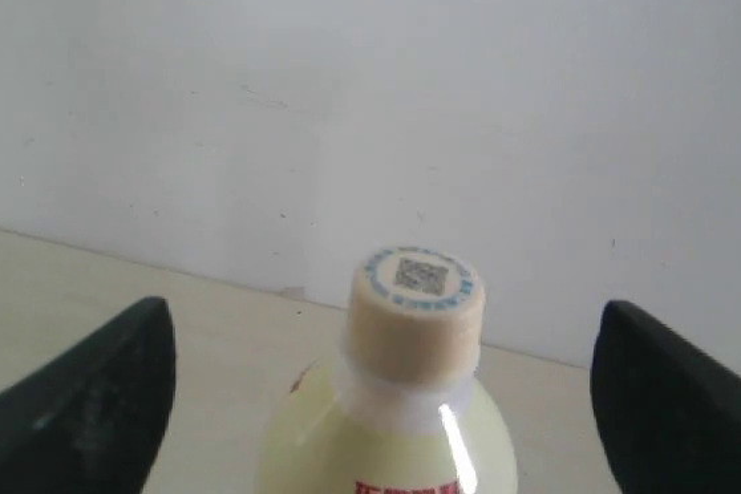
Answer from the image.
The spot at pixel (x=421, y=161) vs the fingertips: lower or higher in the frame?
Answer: Higher.
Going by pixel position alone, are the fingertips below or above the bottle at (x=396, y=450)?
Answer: Above.
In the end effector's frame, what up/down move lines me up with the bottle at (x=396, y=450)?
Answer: Down: 3.2 centimeters.
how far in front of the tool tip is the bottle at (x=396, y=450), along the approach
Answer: 0.7 centimeters.
